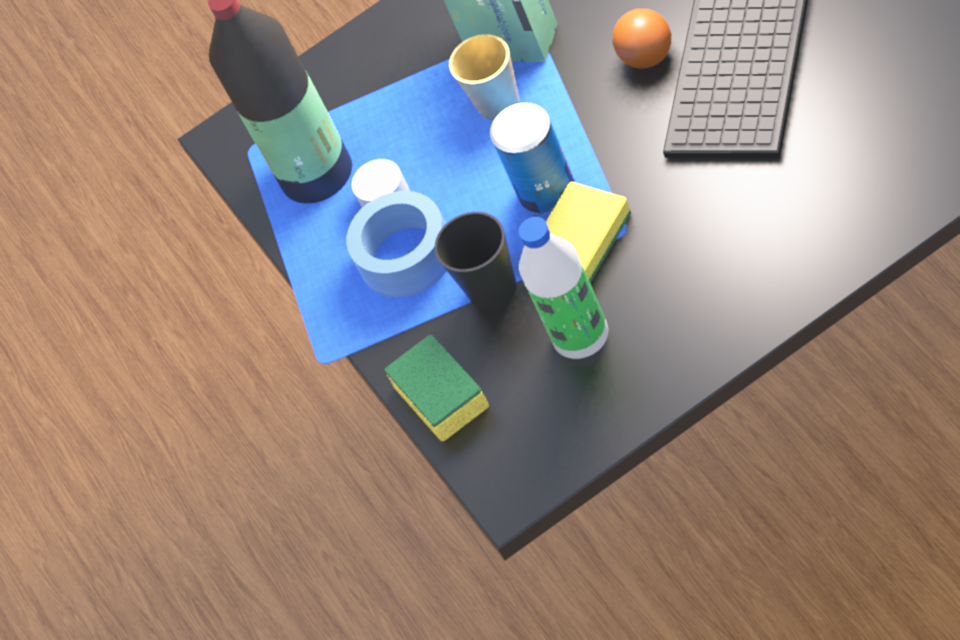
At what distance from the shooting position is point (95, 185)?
4.145 m

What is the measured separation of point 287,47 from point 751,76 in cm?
51.3

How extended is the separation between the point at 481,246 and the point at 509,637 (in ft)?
2.618

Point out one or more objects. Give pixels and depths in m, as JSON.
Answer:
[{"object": "cup", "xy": [477, 258], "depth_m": 2.884}, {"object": "ball", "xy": [642, 38], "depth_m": 2.950}]

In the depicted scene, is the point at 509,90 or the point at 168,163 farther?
the point at 168,163

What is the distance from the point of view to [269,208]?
303.9cm

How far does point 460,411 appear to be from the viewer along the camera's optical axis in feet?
9.117

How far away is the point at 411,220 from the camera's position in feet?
9.686

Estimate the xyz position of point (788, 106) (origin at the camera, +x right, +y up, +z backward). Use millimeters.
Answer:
(338, 234, -2908)

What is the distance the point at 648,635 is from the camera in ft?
11.282

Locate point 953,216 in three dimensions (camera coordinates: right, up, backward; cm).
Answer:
(49.5, 10.8, -277.5)

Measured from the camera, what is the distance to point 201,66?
4.224m

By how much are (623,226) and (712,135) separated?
5.55 inches

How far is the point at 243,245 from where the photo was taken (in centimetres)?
399.4

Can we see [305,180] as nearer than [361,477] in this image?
Yes

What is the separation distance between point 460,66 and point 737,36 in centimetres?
31.3

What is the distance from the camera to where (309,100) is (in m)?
2.919
